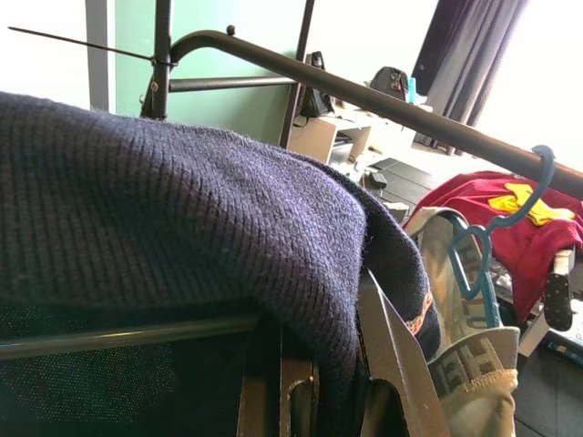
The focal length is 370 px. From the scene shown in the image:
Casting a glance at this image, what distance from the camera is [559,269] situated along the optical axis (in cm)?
103.9

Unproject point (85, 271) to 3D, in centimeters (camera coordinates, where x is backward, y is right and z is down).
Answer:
(-6.2, -3.5, 1.0)

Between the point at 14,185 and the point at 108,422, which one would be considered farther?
the point at 108,422

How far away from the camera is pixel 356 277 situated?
7.5 cm

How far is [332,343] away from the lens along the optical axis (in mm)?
64

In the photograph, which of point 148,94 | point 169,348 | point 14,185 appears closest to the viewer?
point 14,185

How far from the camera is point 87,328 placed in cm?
8.2

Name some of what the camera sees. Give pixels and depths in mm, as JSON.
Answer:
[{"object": "rail", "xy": [363, 96], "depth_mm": 388}, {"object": "knit", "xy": [183, 208], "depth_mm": 59}]

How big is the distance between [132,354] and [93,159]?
0.060 meters

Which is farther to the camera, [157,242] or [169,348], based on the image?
[169,348]

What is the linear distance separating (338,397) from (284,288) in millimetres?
24

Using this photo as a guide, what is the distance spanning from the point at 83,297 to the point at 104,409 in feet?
0.203

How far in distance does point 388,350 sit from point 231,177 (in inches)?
1.71

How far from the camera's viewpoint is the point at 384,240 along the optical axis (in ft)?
0.354

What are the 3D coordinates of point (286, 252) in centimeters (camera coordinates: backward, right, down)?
(-6.2, -0.1, 0.7)

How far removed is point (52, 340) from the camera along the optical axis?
80 mm

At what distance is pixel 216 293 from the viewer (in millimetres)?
68

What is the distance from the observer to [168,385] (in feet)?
0.339
